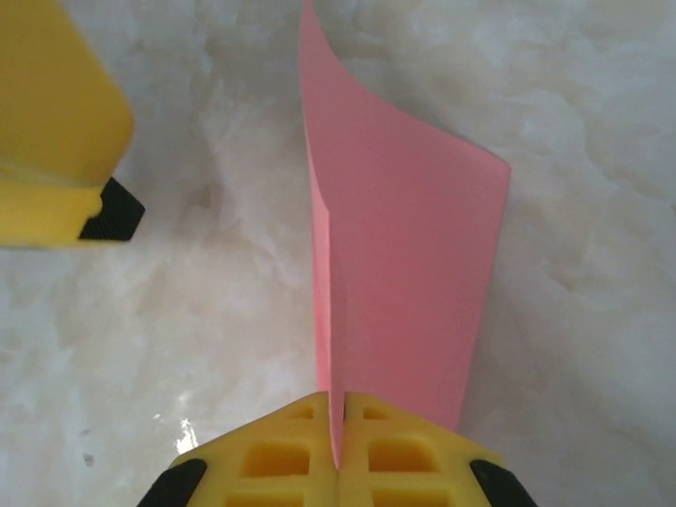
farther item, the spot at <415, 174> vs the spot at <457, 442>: the spot at <415, 174>
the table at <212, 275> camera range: 17 centimetres
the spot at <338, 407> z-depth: 8 centimetres
